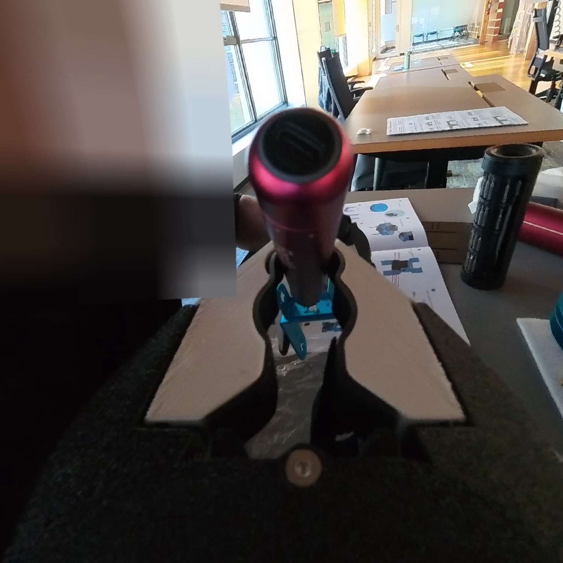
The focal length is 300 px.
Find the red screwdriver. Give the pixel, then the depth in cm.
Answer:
[299, 220], 7.2 cm

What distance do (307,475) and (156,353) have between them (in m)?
0.05

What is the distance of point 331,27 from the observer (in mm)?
4486

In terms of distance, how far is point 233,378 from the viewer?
0.07 metres

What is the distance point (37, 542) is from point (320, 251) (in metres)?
0.08

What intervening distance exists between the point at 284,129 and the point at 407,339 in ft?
0.20

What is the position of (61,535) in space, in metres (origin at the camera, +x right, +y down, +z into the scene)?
(-0.033, 0.039, 0.052)

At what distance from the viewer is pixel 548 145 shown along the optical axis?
259.5 cm

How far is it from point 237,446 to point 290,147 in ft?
0.20

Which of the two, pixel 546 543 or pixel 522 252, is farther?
pixel 522 252

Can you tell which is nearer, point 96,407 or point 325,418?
point 96,407

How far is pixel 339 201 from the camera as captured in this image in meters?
0.07

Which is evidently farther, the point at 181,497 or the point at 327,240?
the point at 327,240

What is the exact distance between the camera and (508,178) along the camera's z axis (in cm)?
31.0

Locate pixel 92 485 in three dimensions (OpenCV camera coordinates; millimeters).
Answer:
(-32, 35, 57)

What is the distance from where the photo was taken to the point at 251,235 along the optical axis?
547mm

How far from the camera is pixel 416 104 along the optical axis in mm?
1359

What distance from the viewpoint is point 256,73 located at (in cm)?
397.5
